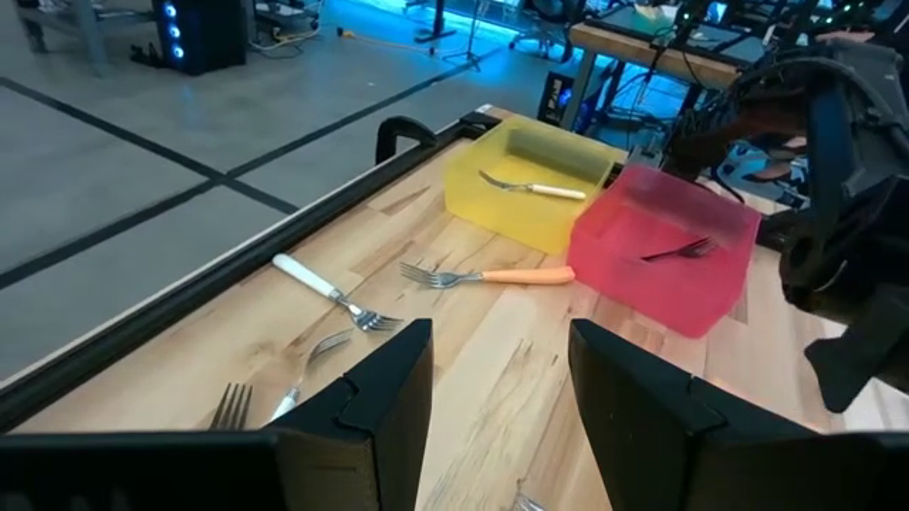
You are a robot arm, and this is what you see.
With a depth crop keeping only points farther than some threshold, which of the dark fork near (232, 410) or the orange-handled fork near (544, 276) could be kept while the other is removed? -> the orange-handled fork
If the orange-handled fork near (544, 276) and the dark fork near (232, 410) are sorted by x with reverse=False, which ends up last, the dark fork near (232, 410) or the orange-handled fork near (544, 276)? -> the orange-handled fork
If a banner gradually covered the image from the top down, which of the dark fork near (232, 410) or the orange-handled fork near (544, 276) would be hidden first? -> the orange-handled fork
In a coordinate system for this image where y increases upward, would the dark fork near (232, 410) get a higher y value than the orange-handled fork near (544, 276)? -> no
If the dark fork near (232, 410) were slid sideways to the nearer side edge of the photo, which edge would it reach, right or left? -> left
